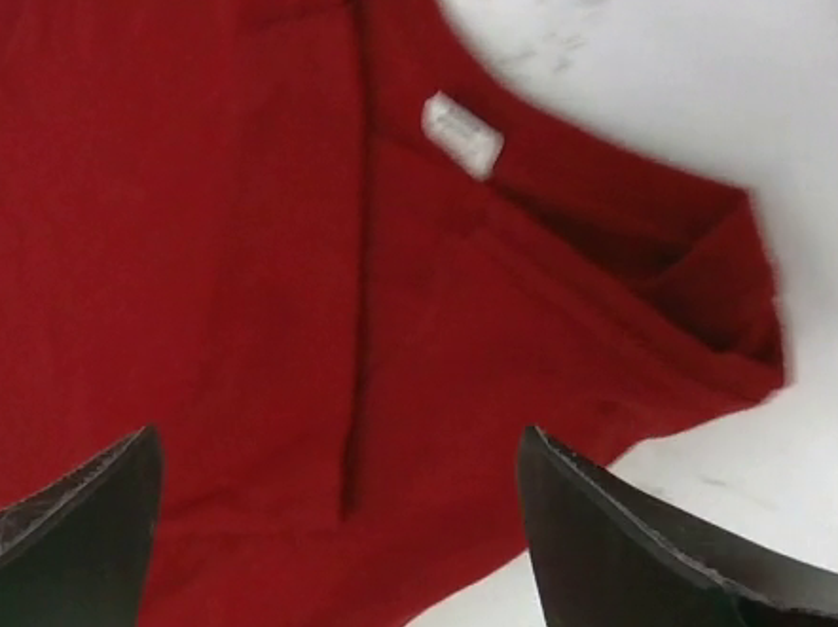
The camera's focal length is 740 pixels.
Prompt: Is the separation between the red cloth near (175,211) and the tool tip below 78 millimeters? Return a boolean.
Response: false

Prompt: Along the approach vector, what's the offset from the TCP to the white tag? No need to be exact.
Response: approx. 131 millimeters

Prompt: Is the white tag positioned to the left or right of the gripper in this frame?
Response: right

